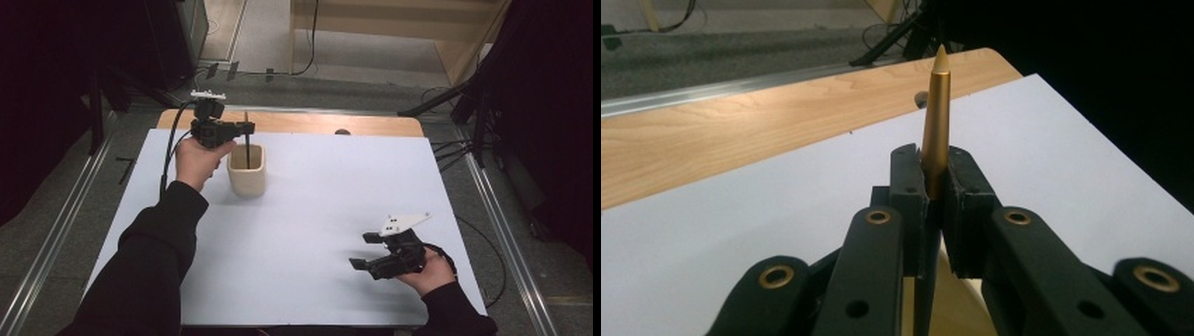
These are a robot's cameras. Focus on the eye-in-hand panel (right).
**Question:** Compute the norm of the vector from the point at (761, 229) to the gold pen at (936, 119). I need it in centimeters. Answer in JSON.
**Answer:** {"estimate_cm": 19.2}

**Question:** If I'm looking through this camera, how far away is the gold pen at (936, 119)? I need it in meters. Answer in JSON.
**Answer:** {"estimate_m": 0.090}

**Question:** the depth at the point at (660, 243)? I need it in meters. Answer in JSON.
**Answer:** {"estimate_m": 0.204}

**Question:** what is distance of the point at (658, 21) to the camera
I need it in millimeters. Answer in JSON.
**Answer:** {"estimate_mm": 1276}

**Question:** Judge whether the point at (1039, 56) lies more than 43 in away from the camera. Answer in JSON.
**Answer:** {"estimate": false}

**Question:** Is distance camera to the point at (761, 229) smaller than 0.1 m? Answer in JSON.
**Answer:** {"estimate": false}

